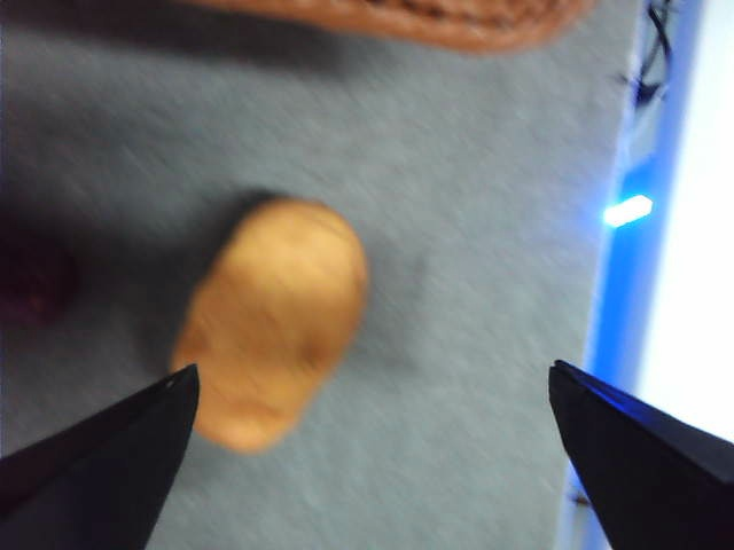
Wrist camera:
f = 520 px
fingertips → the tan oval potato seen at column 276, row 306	6 centimetres
